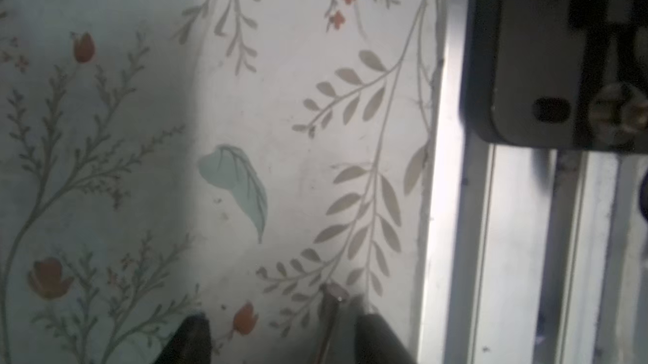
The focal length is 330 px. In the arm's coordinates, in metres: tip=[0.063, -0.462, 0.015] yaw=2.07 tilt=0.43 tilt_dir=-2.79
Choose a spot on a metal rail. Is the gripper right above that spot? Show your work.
Metal rail: at (465, 259)
Going straight down, the gripper lands at: (278, 326)
Error right in the image ~ 0.057 m
Error up in the image ~ 0.018 m
Image right, in the arm's axes = (cos(yaw), sin(yaw)) = (cos(2.07), sin(2.07)) = (-0.479, 0.878)
Image up, in the arm's axes = (-sin(yaw), cos(yaw)) = (-0.878, -0.479)
Move = error right * image right + error up * image up = 0.057 * (-0.479, 0.878) + 0.018 * (-0.878, -0.479) = (-0.043, 0.041) m
Goal = tip + move = (0.063, -0.462) + (-0.043, 0.041) = (0.020, -0.421) m
Length of the move = sqrt((-0.043)**2 + 0.041**2) = 0.059 m
Lined up (within 0.02 m)? 0.059 >= 0.02, so no
